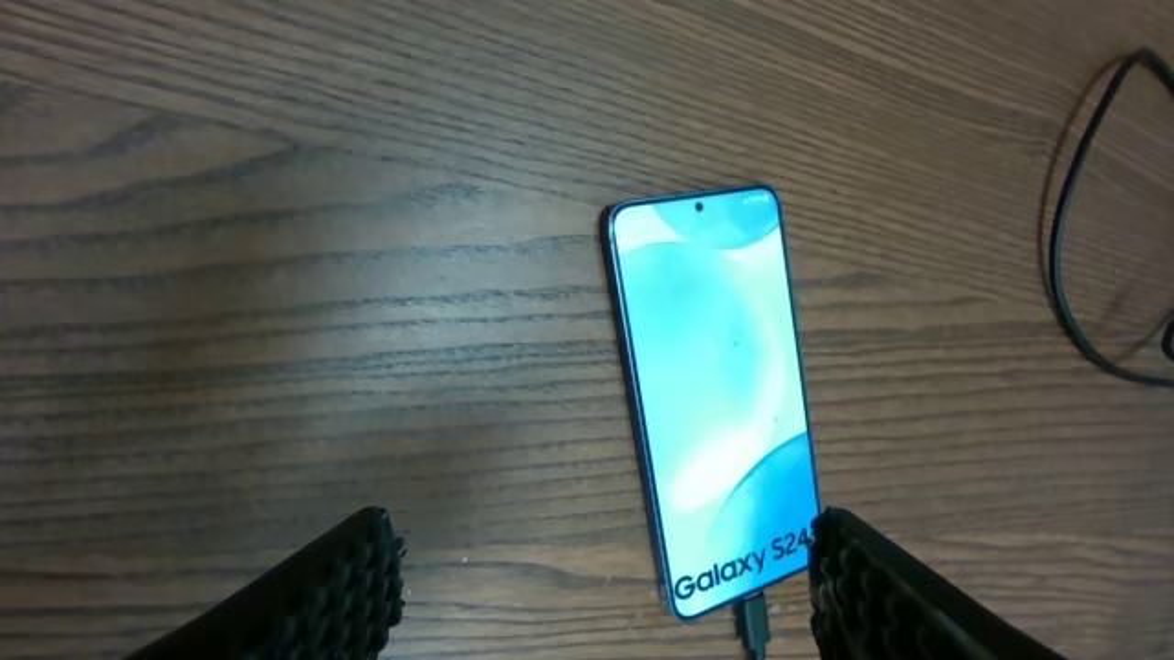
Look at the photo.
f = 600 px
### How much does the phone seen at column 714, row 404 measure along its longest side? Roughly is fine.
16 cm

### Depth of the phone seen at column 714, row 404 from the viewer? Roughly is fine.
23 cm

